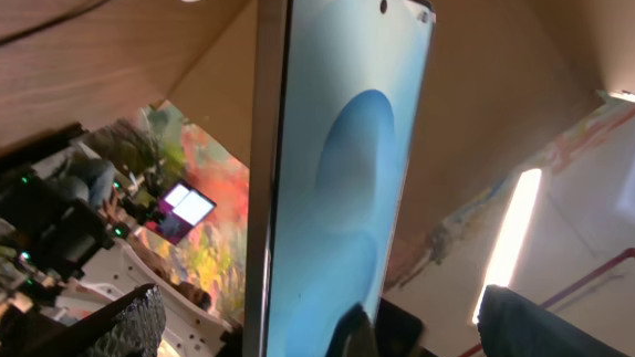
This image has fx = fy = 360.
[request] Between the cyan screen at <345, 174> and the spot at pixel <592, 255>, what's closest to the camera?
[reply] the cyan screen at <345, 174>
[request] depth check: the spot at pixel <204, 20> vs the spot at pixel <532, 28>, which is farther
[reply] the spot at pixel <532, 28>
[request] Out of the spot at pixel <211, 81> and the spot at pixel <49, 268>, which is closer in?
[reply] the spot at pixel <49, 268>
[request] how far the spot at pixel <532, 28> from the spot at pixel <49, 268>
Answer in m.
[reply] 1.002 m
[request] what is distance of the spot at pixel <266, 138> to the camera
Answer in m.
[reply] 0.071 m
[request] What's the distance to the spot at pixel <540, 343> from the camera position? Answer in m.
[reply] 0.069 m
